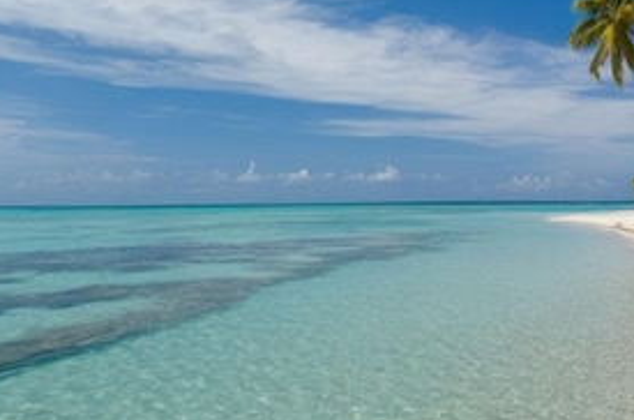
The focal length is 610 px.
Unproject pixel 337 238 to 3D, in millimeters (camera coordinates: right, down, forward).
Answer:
(1338, 1547, 33631)

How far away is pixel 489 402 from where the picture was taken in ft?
19.2

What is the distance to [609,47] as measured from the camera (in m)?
28.0

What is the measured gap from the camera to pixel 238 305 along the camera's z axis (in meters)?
12.4

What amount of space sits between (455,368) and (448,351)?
75 centimetres

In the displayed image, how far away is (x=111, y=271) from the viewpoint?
19.2m

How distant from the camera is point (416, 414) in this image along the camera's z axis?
570cm

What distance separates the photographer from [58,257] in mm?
24206

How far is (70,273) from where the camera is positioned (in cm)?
1867

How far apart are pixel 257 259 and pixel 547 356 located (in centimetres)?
1569

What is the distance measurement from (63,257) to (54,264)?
2709mm

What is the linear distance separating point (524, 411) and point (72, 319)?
28.0 feet

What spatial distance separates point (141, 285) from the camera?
51.9 feet

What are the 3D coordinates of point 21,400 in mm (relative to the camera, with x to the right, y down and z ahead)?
(-3051, 1984, 6752)

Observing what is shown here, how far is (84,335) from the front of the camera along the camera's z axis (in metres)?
9.92

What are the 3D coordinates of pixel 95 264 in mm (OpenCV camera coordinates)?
(-7355, 1793, 21371)
